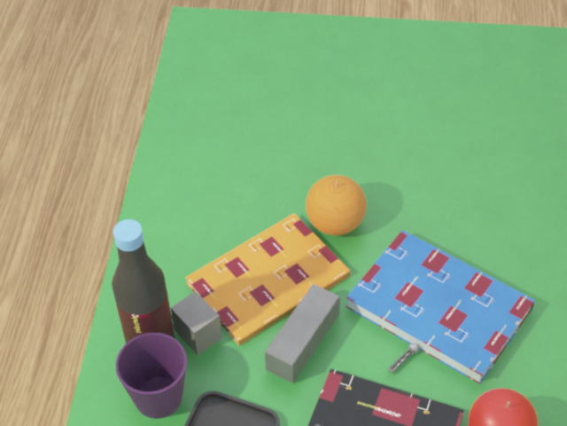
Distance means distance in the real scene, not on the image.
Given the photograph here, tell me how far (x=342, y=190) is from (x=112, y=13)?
1.457 m

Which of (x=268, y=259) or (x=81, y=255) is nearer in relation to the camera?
(x=268, y=259)

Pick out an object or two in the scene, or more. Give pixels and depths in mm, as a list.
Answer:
- bolt (404, 358): 1321 mm
- book (440, 305): 1355 mm

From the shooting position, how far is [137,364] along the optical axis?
50.71 inches

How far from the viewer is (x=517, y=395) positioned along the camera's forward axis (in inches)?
48.14

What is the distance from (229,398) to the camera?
4.232 ft

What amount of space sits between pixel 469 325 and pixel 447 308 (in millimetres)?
34

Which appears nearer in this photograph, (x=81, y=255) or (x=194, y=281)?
(x=194, y=281)

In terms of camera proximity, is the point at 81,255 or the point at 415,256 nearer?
the point at 415,256

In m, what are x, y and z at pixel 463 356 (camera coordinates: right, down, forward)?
(0.215, 0.171, 1.308)

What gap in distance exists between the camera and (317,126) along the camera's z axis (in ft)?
5.179

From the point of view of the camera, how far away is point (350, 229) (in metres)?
1.423

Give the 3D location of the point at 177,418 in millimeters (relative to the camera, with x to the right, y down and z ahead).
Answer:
(-124, 240, 1286)

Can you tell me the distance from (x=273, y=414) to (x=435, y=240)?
13.24 inches

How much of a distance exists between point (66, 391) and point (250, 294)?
0.776 m

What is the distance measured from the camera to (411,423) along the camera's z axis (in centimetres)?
126.0

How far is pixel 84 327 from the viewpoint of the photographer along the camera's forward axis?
211.9cm

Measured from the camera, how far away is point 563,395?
1.295 metres
